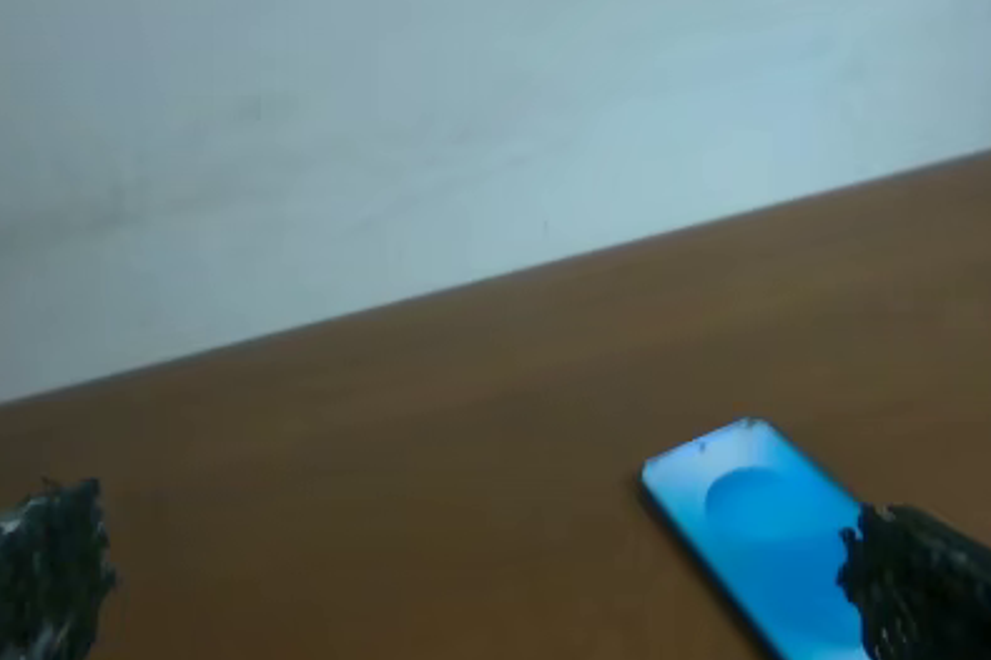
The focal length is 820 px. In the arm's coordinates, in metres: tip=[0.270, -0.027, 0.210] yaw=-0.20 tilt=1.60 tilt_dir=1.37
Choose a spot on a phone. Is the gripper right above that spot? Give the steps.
Phone: at (756, 510)
Going straight down, the gripper lands: below the picture
Offset right in the picture ≈ 0.077 m
Offset up in the picture ≈ 0.217 m
Picture right, in the arm's axes = (cos(yaw), sin(yaw)) = (cos(-0.20), sin(-0.20)) = (0.980, -0.199)
Picture up, in the arm's axes = (-sin(yaw), cos(yaw)) = (0.199, 0.980)
Move = offset right × picture right + offset up × picture up = 0.077 × (0.980, -0.199) + 0.217 × (0.199, 0.980) = (0.119, 0.197) m
Target = tip + move = (0.270, -0.027) + (0.119, 0.197) = (0.389, 0.170) m
Distance to move = √(0.119² + 0.197²) = 0.230 m
Lined up (within 0.02 m)? 0.230 ≥ 0.02, so no
